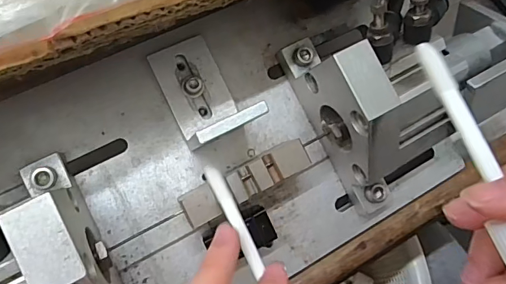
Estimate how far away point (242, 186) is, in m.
0.216
